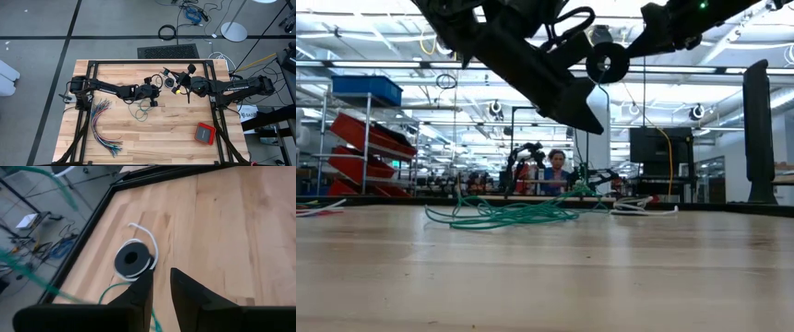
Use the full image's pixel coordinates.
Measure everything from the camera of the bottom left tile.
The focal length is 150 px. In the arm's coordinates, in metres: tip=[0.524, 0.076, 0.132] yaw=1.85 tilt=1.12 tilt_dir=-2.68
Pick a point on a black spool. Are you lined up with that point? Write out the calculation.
Black spool: at (132, 258)
Spot straight below the gripper: (190, 325)
Gap right in the image ≈ -0.080 m
Gap up in the image ≈ 0.110 m
Image right, in the arm's axes = (cos(yaw), sin(yaw)) = (cos(1.85), sin(1.85)) = (-0.276, 0.961)
Image up, in the arm's axes = (-sin(yaw), cos(yaw)) = (-0.961, -0.276)
Move = gap right × image right + gap up × image up = -0.080 × (-0.276, 0.961) + 0.110 × (-0.961, -0.276) = (-0.084, -0.107) m
Goal = tip + move = (0.524, 0.076) + (-0.084, -0.107) = (0.440, -0.031) m
Length of the move = √((-0.084)² + (-0.107)²) = 0.136 m
Lined up (within 0.02 m)? 0.136 ≥ 0.02, so no
